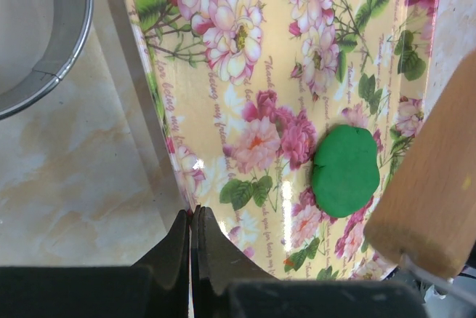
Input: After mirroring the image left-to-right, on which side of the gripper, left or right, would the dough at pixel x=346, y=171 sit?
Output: left
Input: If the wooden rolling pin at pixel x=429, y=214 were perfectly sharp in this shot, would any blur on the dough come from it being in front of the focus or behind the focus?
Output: behind the focus
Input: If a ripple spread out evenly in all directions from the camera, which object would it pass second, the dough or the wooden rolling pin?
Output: the dough
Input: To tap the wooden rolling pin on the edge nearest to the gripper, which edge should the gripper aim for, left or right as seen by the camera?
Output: left
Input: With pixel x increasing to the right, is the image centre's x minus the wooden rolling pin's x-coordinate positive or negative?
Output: negative
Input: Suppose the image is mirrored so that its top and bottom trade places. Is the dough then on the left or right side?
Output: right
